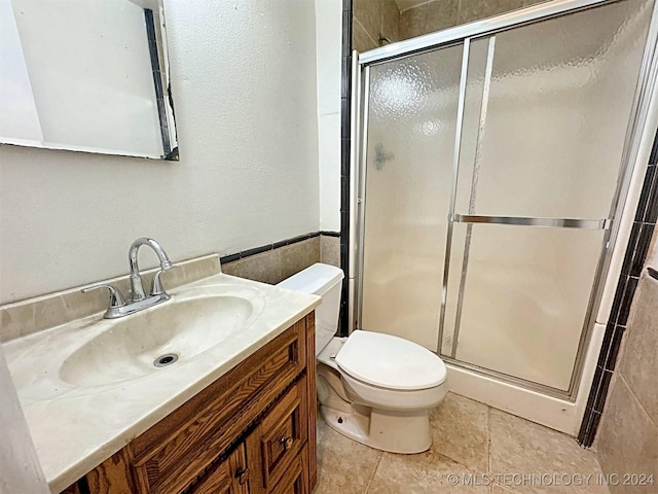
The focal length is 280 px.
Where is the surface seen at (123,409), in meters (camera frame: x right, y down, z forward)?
(-0.32, 0.25, 0.44)

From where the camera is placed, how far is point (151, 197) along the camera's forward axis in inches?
33.4

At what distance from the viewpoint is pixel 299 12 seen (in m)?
1.29

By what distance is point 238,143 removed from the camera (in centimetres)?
108

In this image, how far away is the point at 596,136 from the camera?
3.66 ft

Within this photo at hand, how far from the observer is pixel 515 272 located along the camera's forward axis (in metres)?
1.39

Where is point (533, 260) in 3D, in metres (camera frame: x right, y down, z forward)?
(0.97, 0.07, 1.34)

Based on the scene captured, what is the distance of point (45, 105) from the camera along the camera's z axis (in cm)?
63

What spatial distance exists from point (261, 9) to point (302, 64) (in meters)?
0.28

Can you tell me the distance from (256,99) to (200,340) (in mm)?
930

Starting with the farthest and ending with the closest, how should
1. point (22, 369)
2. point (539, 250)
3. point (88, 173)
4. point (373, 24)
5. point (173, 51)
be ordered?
point (373, 24)
point (539, 250)
point (173, 51)
point (88, 173)
point (22, 369)

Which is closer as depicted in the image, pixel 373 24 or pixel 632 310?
pixel 632 310

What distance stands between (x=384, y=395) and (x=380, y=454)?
370 mm

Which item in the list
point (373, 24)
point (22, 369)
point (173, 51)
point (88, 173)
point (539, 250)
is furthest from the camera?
point (373, 24)

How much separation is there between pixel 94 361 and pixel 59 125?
55cm

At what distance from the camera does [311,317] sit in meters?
0.84

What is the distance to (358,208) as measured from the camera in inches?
62.5

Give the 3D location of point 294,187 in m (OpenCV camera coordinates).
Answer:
(-0.17, -0.29, 1.38)

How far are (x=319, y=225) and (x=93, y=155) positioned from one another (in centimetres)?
105

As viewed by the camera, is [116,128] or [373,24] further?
[373,24]

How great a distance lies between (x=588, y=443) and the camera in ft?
4.02

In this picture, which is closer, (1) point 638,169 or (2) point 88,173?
(2) point 88,173

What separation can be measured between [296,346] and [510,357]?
1.27m
